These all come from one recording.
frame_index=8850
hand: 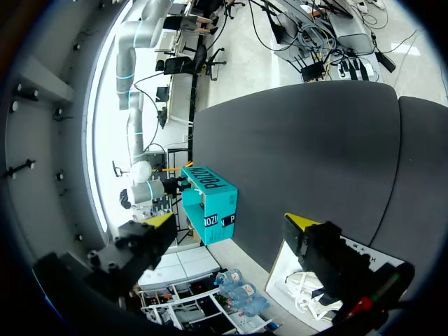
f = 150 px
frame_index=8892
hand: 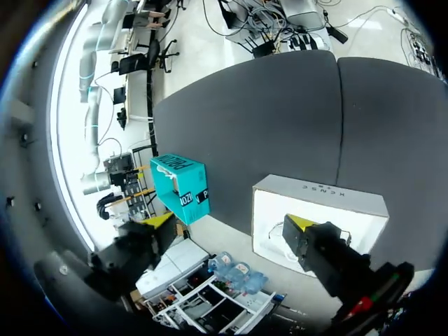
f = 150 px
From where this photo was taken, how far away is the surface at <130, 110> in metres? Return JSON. {"value_m": 2.63}
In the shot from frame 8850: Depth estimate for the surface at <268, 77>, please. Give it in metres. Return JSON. {"value_m": 1.35}
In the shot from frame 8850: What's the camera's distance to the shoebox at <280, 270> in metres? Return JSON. {"value_m": 0.36}
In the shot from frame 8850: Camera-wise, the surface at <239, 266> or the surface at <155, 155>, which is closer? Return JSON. {"value": "surface at <239, 266>"}
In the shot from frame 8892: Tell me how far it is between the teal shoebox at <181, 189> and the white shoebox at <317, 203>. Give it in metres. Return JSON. {"value_m": 0.53}
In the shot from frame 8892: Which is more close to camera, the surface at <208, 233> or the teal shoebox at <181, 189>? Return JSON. {"value": "teal shoebox at <181, 189>"}
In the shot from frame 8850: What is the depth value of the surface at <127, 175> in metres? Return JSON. {"value_m": 2.24}
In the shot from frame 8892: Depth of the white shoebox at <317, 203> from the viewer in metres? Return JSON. {"value_m": 0.27}
